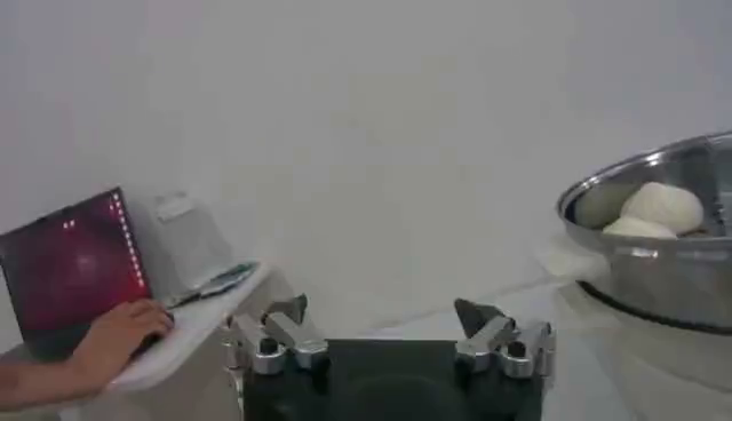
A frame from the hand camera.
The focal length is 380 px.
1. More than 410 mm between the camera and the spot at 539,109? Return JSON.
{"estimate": true}
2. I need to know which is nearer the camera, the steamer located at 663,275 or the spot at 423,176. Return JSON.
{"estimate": "steamer located at 663,275"}
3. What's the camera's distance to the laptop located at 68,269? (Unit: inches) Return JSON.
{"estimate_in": 31.4}
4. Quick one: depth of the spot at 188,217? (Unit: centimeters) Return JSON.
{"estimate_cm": 75.2}
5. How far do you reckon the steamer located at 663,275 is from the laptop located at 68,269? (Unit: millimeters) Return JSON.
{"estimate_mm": 1002}
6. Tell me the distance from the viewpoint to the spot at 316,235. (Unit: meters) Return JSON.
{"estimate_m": 0.747}
